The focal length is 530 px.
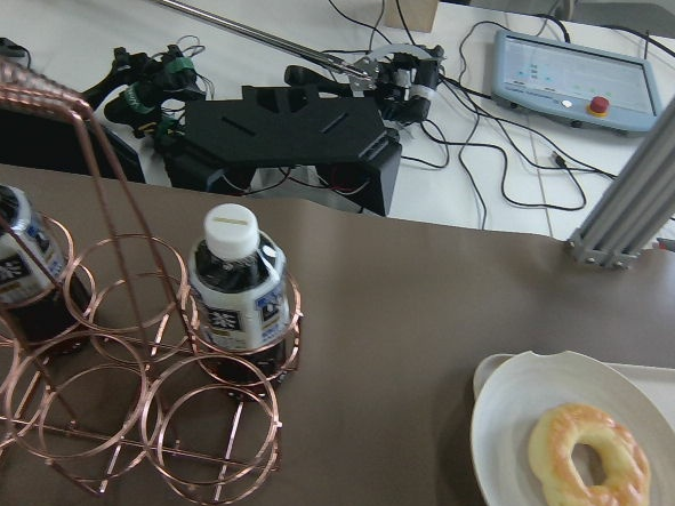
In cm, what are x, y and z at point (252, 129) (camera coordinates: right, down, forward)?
(-10.1, -14.7, 63.5)

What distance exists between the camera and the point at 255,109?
665 millimetres

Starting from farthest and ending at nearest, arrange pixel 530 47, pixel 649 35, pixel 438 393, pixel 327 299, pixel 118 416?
pixel 649 35, pixel 530 47, pixel 327 299, pixel 438 393, pixel 118 416

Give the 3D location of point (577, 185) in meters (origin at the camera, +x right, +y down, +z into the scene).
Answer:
(0.376, -0.106, 0.825)

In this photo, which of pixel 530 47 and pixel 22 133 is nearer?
pixel 22 133

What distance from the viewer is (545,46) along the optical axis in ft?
3.261

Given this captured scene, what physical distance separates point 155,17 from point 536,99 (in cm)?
69.3

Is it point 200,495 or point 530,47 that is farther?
point 530,47

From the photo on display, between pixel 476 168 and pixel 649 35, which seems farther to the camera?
pixel 649 35

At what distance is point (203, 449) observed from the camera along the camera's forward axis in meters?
0.442

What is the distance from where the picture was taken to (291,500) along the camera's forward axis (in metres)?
0.427

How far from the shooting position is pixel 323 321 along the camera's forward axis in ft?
1.714

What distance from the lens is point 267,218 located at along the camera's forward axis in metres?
0.585

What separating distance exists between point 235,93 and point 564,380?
2.148 ft

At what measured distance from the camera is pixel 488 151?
2.798ft

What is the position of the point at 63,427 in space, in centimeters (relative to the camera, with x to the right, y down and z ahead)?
(-22.5, 14.4, 44.0)

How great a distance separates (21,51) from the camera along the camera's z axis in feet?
2.772

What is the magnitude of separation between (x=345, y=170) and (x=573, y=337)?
1.118ft

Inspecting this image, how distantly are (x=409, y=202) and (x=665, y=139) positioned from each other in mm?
358

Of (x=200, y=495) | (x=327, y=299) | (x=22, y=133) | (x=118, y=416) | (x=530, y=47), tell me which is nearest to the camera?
(x=200, y=495)

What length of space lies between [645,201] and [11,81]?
52.4cm

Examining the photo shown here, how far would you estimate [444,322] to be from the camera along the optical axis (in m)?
0.535

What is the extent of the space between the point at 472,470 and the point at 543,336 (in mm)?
161
